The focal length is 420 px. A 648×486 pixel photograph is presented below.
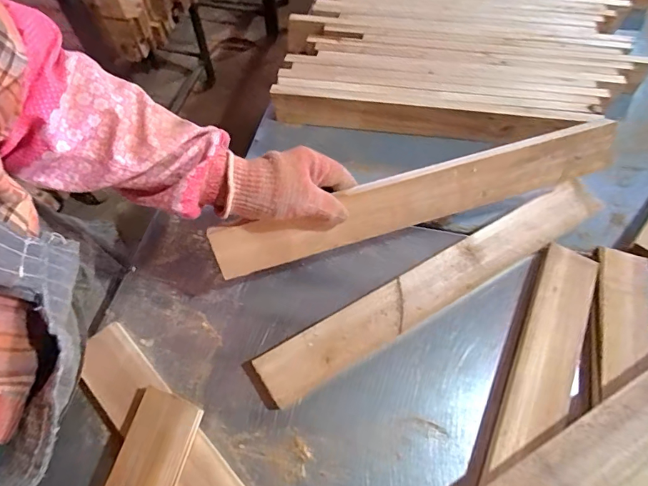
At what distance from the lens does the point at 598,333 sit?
1.553 ft

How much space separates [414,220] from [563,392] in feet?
0.788

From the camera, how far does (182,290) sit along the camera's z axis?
0.522 m

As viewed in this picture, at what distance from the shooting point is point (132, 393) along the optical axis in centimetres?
44.0

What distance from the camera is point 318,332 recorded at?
1.566ft

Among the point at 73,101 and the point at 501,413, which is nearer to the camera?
the point at 73,101

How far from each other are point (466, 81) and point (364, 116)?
17.2cm

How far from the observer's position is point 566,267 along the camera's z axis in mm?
510

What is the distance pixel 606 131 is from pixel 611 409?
305mm

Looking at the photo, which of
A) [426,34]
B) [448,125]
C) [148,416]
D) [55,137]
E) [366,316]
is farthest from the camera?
[426,34]

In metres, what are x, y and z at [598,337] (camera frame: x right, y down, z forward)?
(0.309, 0.107, 0.471)

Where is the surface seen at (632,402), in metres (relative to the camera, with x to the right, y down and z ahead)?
(0.303, 0.156, 0.411)

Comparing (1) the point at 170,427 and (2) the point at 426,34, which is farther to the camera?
(2) the point at 426,34

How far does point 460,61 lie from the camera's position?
0.676 meters

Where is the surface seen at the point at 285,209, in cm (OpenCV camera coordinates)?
(-3.7, -3.3, 40.3)

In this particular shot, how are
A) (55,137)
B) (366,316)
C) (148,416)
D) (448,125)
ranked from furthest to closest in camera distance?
(448,125) > (366,316) > (148,416) > (55,137)

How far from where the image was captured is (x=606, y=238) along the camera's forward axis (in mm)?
575

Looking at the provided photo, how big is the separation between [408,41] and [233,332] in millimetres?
551

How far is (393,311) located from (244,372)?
184mm

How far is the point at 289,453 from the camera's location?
0.433 metres

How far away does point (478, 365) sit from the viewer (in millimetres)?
471

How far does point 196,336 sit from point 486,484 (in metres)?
0.340
